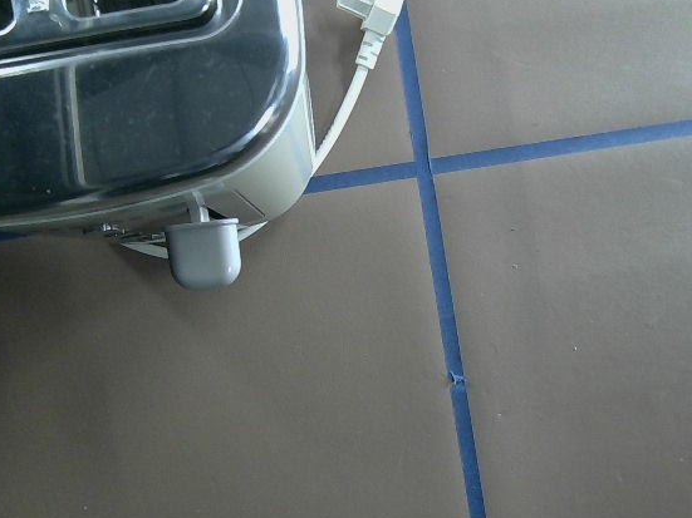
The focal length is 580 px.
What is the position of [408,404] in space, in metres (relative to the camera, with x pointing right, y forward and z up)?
(0.039, 0.358, -0.090)

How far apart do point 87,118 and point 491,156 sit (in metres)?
0.253

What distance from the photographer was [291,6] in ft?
0.604

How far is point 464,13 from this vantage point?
1.198ft

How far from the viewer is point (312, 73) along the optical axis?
36.1cm

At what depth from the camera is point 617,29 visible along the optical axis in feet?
1.206

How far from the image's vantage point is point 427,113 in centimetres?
36.3

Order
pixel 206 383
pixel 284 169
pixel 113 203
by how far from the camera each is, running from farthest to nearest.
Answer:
pixel 206 383 > pixel 284 169 > pixel 113 203

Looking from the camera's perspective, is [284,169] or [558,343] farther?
[558,343]

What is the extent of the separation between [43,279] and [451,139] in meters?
0.263

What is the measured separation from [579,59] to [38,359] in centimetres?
38.0

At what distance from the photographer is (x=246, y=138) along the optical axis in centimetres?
18.1

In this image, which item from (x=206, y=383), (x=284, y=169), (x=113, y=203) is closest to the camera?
(x=113, y=203)

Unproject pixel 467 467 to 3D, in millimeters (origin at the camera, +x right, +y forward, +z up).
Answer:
(75, 358, -129)

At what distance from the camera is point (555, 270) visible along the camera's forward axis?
0.363 m

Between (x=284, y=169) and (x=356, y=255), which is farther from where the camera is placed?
(x=356, y=255)

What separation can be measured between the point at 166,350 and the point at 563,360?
0.245 metres

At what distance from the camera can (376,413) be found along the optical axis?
0.357 metres

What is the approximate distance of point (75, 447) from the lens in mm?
351

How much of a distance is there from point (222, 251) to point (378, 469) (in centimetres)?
19.9

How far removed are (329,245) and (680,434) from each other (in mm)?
250

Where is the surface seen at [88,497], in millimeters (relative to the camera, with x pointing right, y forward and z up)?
(-156, 351, -145)
